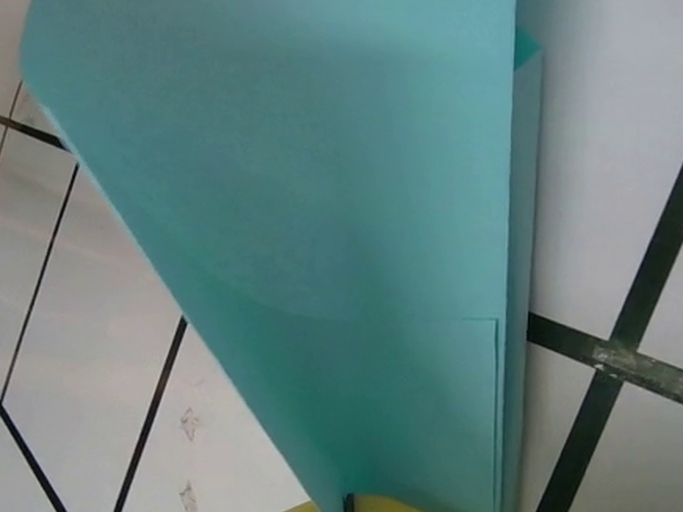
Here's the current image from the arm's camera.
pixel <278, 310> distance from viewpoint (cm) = 10.6
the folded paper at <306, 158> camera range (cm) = 11.0
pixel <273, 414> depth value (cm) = 10.0
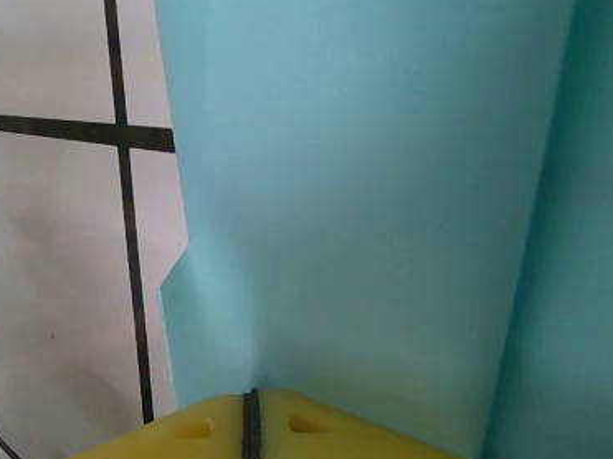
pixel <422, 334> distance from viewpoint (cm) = 7.6
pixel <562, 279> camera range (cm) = 6.5
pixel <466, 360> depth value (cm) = 7.4
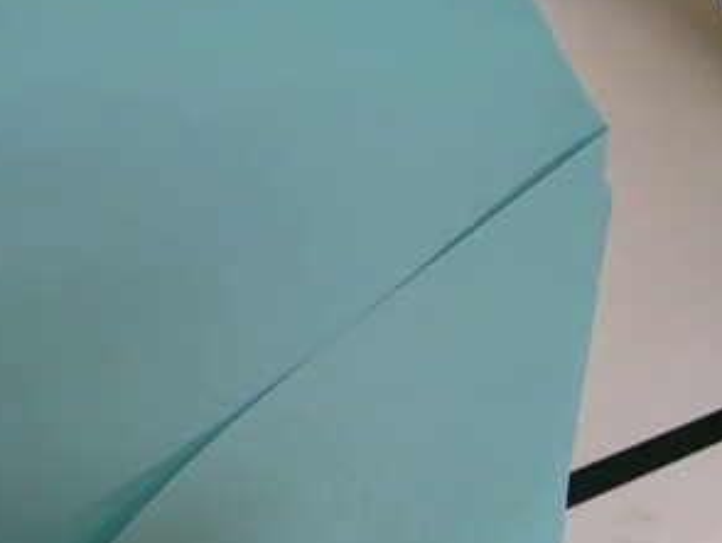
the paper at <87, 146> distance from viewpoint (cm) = 9.4
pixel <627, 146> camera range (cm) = 12.9
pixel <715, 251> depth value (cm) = 13.4
